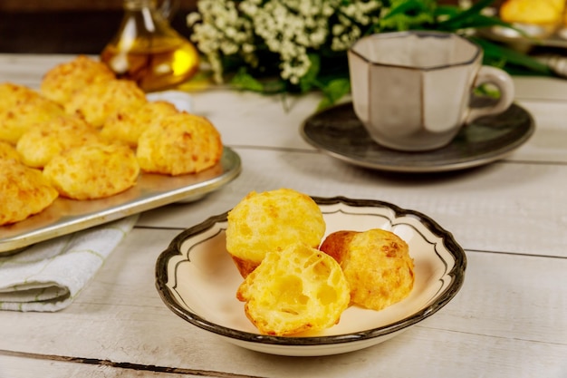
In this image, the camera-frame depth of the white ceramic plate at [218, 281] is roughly 61.3 cm.
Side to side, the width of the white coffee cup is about 7.9 cm.
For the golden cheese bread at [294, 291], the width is 5.2 cm.
